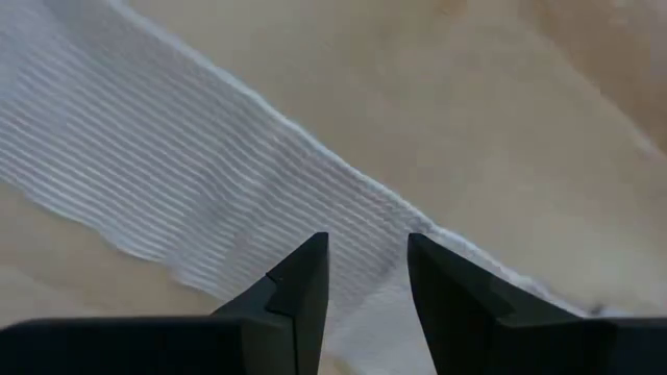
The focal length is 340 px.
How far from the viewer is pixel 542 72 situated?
110 millimetres

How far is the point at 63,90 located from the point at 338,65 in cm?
8.8

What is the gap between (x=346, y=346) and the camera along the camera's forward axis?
0.146 metres

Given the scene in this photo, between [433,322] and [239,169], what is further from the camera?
[239,169]

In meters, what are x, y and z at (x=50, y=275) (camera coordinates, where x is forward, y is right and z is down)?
(0.128, -0.110, 0.033)

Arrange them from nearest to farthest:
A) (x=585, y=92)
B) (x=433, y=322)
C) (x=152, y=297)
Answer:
1. (x=433, y=322)
2. (x=585, y=92)
3. (x=152, y=297)

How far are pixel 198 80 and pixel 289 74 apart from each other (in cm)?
2.9

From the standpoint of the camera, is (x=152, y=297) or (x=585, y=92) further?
(x=152, y=297)

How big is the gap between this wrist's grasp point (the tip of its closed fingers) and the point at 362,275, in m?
0.029

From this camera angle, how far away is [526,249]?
5.24 inches

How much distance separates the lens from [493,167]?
0.121 meters

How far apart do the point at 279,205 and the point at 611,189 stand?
0.407ft

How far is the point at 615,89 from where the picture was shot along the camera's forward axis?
113mm

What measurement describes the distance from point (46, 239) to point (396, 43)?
0.142 m

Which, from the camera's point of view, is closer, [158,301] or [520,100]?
[520,100]

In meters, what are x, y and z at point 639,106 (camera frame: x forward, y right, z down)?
(0.116, 0.105, -0.029)

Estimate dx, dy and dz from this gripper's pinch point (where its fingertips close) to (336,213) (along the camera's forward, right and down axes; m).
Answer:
(0.015, -0.011, -0.010)

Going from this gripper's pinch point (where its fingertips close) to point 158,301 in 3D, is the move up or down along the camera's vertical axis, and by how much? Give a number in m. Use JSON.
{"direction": "down", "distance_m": 0.027}

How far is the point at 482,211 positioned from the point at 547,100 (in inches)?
1.74

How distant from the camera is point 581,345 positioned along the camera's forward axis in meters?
0.040

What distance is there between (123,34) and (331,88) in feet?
0.213

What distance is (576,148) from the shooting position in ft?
0.393

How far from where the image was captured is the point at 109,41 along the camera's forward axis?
0.101m

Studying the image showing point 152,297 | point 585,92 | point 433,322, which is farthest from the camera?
point 152,297

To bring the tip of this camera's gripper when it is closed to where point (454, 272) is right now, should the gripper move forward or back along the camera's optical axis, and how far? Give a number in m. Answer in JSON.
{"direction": "back", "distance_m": 0.033}

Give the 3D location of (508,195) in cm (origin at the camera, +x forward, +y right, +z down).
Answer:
(12.5, 6.4, 0.2)

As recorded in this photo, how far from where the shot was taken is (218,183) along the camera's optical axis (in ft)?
0.388
